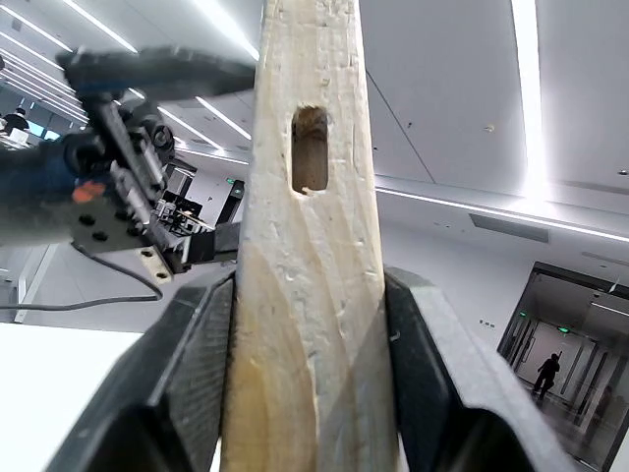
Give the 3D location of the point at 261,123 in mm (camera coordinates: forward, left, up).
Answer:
(94, 16, 41)

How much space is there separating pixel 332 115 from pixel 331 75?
0.02 m

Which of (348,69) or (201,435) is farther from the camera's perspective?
(348,69)

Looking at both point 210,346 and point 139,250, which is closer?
point 210,346

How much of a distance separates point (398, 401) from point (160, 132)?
18.3cm

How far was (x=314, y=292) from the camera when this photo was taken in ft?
0.26

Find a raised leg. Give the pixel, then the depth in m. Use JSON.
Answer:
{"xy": [312, 246], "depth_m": 0.083}

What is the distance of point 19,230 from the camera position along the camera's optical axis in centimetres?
17.0

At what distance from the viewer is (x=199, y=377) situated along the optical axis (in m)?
0.06

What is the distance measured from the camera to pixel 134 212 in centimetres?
16.3

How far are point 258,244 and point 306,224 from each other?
0.047 feet

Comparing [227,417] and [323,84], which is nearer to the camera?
[227,417]

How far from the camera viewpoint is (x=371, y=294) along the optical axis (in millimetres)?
80

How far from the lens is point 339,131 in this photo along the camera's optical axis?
93 mm

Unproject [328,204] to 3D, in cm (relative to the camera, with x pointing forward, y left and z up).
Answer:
(8.7, -0.5, 1.4)

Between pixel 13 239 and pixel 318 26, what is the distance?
0.676ft

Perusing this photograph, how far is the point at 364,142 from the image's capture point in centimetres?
9.3

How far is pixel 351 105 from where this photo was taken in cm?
9.6
